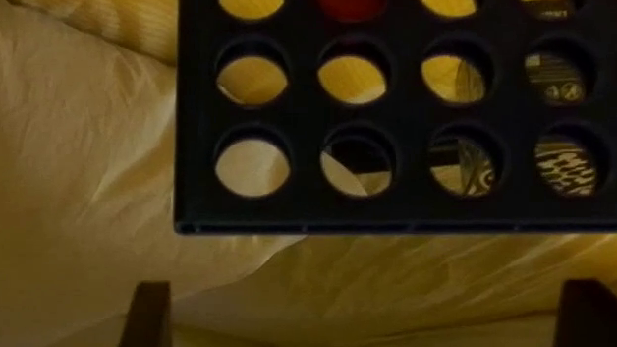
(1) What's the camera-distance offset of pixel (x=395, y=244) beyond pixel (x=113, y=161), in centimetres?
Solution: 62.9cm
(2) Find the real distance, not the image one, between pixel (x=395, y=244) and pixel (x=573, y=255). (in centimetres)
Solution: 25.9cm
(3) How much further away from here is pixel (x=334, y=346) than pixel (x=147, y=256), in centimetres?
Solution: 115.9cm
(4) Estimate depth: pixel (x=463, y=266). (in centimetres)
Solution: 118.9cm
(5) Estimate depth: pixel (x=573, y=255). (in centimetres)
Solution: 111.7cm
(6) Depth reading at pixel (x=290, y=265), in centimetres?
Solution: 125.8cm
